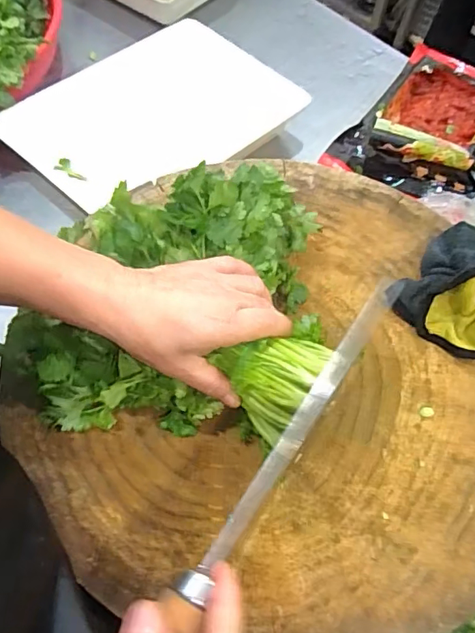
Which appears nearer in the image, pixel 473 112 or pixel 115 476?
pixel 115 476

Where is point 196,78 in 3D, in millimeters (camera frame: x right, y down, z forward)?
(-58, -315, 701)

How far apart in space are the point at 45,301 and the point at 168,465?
15.1 centimetres

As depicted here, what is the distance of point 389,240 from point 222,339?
0.822 feet

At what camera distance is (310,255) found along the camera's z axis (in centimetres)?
47.6

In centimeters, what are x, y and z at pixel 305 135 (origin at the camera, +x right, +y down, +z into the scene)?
(9.3, -24.4, 71.3)

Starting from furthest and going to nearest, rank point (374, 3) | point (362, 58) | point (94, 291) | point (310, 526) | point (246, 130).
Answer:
point (374, 3) > point (362, 58) > point (246, 130) > point (310, 526) > point (94, 291)

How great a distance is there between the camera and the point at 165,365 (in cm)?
32.2

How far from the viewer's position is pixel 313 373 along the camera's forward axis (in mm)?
322

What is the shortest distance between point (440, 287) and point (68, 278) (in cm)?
30.2

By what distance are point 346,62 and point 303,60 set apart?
2.64 inches

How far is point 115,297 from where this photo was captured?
30.5 centimetres

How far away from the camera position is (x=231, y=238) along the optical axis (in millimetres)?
385

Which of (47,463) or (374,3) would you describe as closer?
(47,463)

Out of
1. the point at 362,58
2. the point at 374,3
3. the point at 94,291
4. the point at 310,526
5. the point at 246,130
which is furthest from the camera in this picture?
the point at 374,3

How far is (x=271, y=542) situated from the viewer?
1.096 ft

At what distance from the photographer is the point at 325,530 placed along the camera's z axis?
341mm

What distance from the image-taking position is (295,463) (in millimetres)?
368

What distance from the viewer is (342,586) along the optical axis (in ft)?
1.048

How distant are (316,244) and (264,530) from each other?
270 millimetres

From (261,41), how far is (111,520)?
765 millimetres

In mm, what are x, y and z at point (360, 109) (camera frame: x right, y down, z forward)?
(176, -291, 744)

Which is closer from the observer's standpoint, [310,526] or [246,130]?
[310,526]
